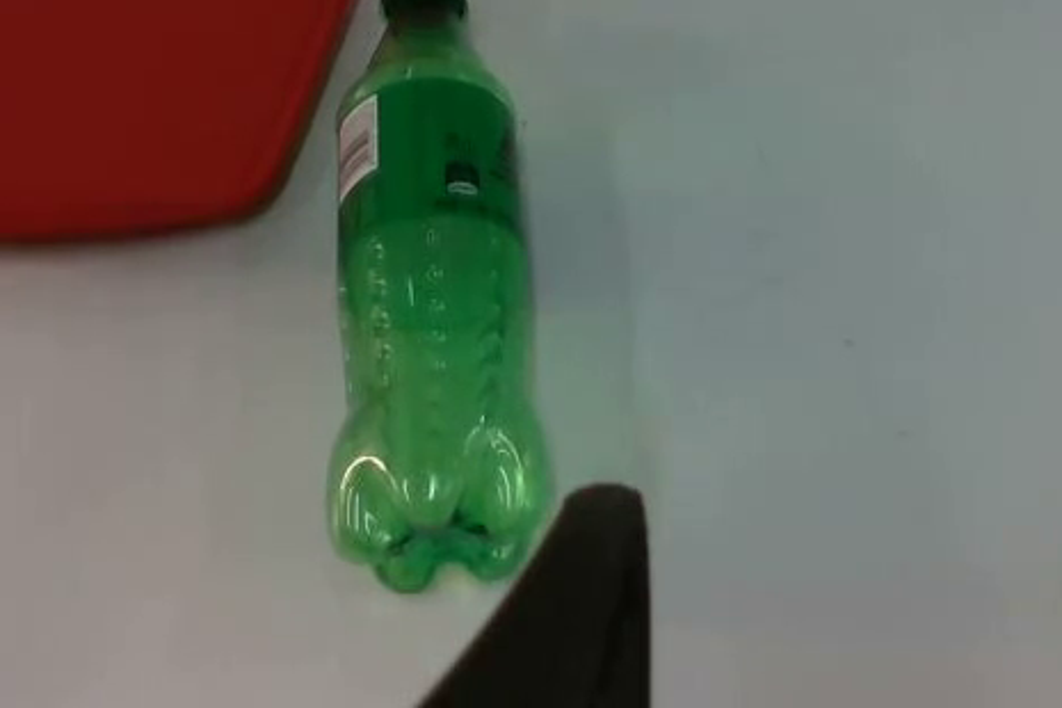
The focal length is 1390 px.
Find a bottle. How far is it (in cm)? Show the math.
Pixel: (439, 462)
Edge pixels: (339, 279), (528, 265)
Span in pixels = sqrt((528 - 339)**2 + (279 - 265)**2) = 190 px
Physical span ~ 5.7 cm
Depth = focal length * physical span / span in pixels = 1390 * 5.7 / 190 = 41.7 cm
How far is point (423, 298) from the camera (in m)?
0.404
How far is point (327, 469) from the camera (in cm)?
43.0
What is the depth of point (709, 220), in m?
0.489
